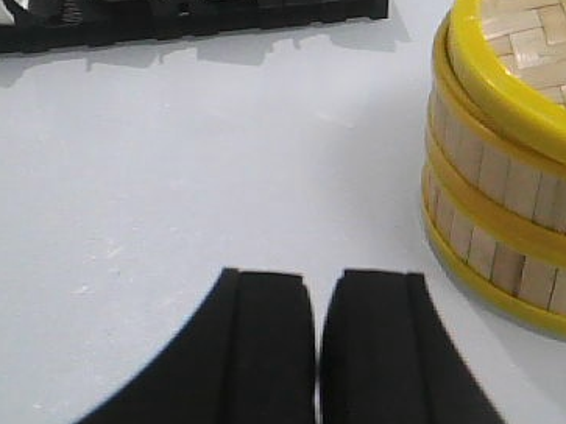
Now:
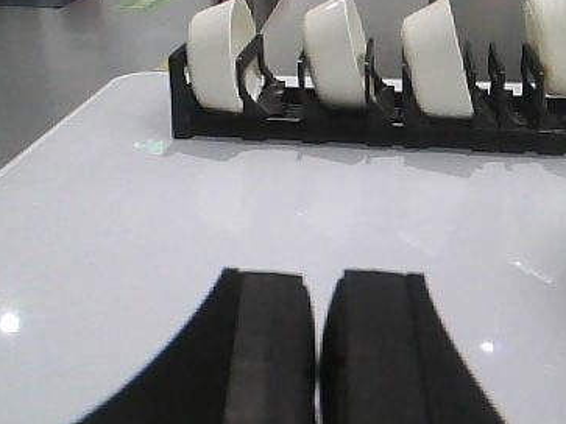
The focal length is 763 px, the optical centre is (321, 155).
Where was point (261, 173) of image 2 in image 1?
[51, 96]
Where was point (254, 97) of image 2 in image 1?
[25, 2]
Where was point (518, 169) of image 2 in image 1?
[306, 44]
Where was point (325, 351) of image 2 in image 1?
on the gripper
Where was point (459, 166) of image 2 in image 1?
[249, 50]
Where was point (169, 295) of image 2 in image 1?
out of view
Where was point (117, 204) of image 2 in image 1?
out of view
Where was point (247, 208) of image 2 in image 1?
[44, 145]
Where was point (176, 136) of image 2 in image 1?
out of view
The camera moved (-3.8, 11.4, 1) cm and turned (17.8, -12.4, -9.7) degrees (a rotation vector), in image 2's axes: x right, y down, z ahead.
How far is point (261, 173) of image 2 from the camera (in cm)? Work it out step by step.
Same point in image 1: (51, 96)
Lens distortion: small
Without the rotation = (51, 96) rotated by (-17.8, 12.4, 9.7) degrees = (217, 303)
Shift in y = 303 - 173 = 130 px
Pixels from centre = 303 - 155 = 148 px
Depth = (focal length * move down - pixels from centre * move ahead) / shift = (763 * 11.4 - 148 * 1) / 130 = (8698.2 - 148) / 130 = 8550.2 / 130 = 65.8 cm
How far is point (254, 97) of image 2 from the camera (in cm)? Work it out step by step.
Same point in image 1: (25, 2)
Lens distortion: small
Without the rotation = (25, 2) rotated by (-17.8, 12.4, 9.7) degrees = (215, 212)
Shift in y = 212 - 97 = 115 px
Pixels from centre = 212 - 155 = 57 px
Depth = (focal length * move down - pixels from centre * move ahead) / shift = (763 * 11.4 - 57 * 1) / 115 = (8698.2 - 57) / 115 = 8641.2 / 115 = 75.1 cm
